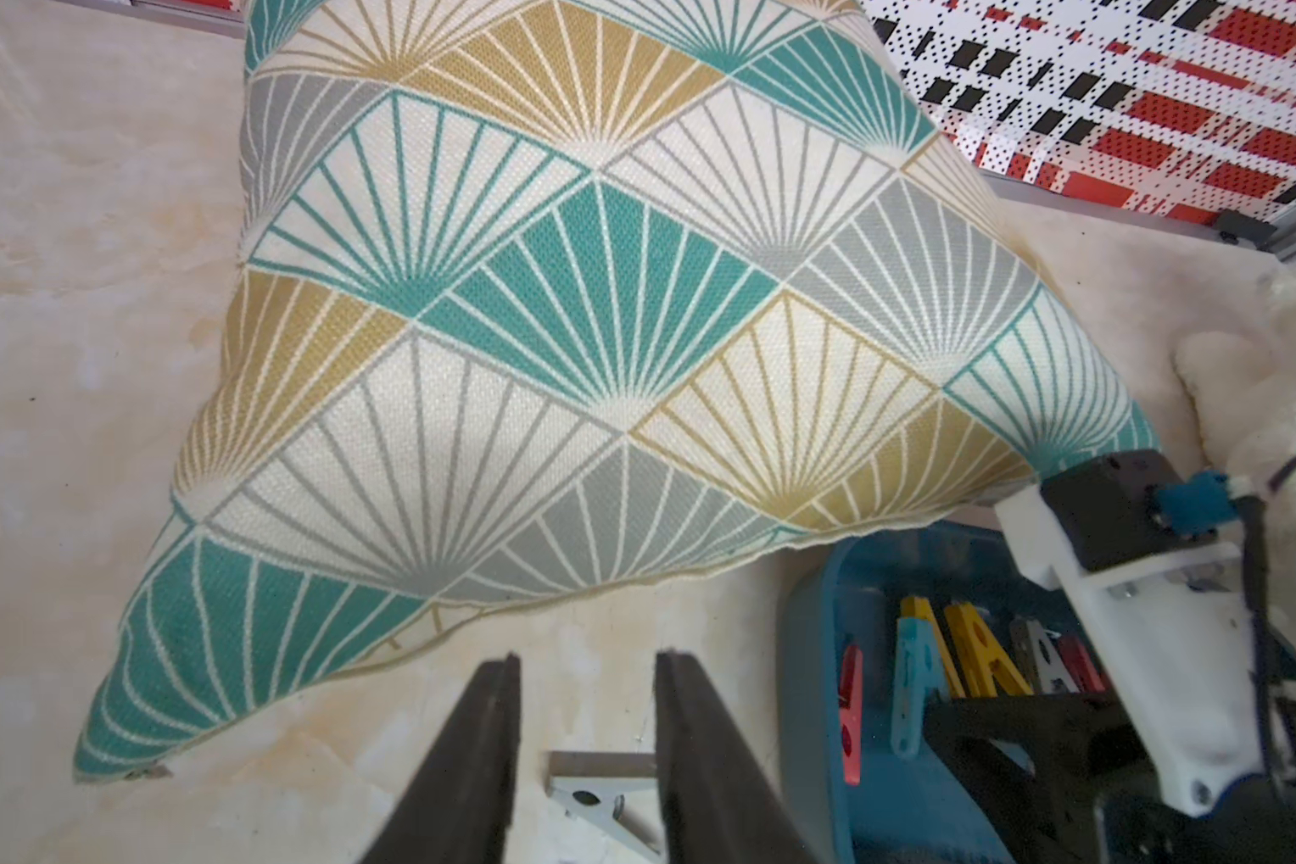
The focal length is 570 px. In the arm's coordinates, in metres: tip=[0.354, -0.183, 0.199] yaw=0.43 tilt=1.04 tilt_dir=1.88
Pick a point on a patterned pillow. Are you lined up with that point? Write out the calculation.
Patterned pillow: pixel (645, 316)
Where the gripper would land, going straight down: (497, 722)
Offset right in the picture ≈ 0.029 m
Offset up in the picture ≈ 0.102 m
Picture right, in the arm's axes = (cos(yaw), sin(yaw)) = (cos(0.43), sin(0.43)) = (0.909, 0.417)
Picture up, in the arm's axes = (-sin(yaw), cos(yaw)) = (-0.417, 0.909)
Move = offset right × picture right + offset up × picture up = 0.029 × (0.909, 0.417) + 0.102 × (-0.417, 0.909) = (-0.016, 0.105) m
Target = tip + move = (0.354, -0.183) + (-0.016, 0.105) = (0.338, -0.078) m
Distance to move = √((-0.016)² + 0.105²) = 0.106 m
Lined up (within 0.02 m)? 0.106 ≥ 0.02, so no
